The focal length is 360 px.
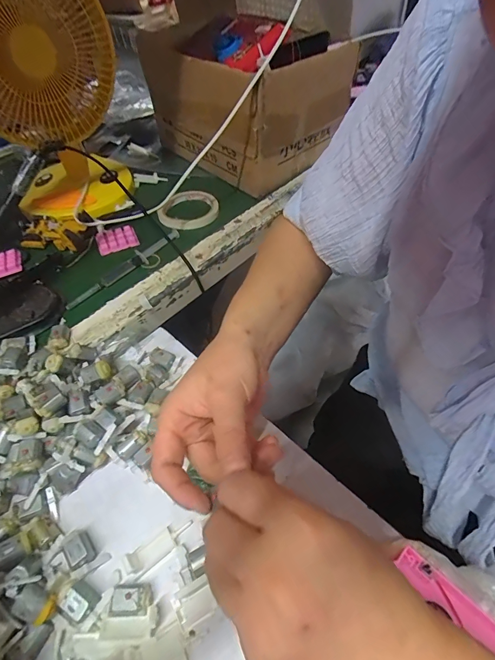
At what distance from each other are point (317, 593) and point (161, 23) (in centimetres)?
177.5

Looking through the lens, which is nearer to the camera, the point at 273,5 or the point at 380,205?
the point at 380,205

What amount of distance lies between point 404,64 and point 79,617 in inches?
17.45

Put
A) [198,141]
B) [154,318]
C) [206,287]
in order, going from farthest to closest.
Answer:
[198,141], [206,287], [154,318]

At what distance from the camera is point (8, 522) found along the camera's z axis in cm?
31.2

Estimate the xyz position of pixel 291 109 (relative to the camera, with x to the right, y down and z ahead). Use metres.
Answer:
(0.066, -0.336, 0.549)

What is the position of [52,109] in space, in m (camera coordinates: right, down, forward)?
(-0.267, -0.302, 0.493)

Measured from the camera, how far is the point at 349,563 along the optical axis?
0.153 metres

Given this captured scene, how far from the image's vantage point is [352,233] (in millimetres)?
321

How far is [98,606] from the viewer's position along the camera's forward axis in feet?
0.903

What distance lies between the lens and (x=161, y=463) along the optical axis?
0.241 metres

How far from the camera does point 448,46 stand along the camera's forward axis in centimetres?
20.0

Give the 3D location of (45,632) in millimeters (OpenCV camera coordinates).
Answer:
(-151, 226, 270)

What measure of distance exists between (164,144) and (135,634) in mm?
813

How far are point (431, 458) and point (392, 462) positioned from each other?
50 millimetres

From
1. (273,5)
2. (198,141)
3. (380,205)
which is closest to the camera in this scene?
(380,205)

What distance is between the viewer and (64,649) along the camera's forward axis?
260mm

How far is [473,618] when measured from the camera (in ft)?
0.797

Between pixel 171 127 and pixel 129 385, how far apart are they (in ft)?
1.802

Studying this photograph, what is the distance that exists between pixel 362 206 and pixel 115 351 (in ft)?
0.987

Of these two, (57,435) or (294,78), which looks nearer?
(57,435)

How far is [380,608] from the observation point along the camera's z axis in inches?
5.97
